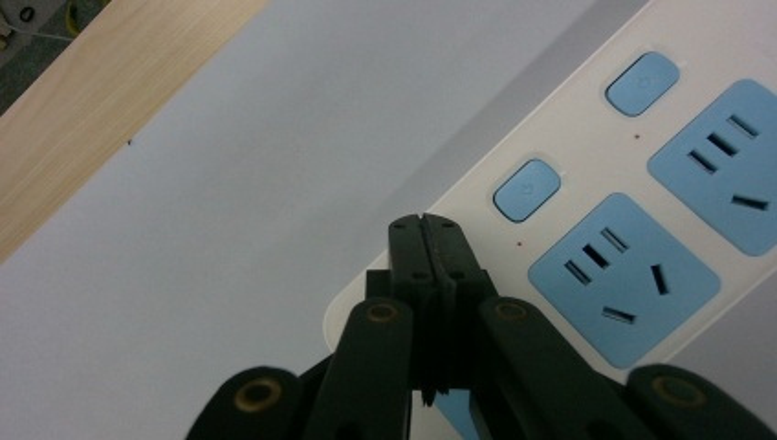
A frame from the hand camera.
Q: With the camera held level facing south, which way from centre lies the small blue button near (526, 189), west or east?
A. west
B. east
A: A. west
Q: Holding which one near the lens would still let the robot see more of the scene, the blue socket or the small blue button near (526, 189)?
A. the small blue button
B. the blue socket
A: A. the small blue button
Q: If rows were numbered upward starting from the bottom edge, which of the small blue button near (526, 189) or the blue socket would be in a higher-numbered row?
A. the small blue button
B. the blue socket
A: A. the small blue button
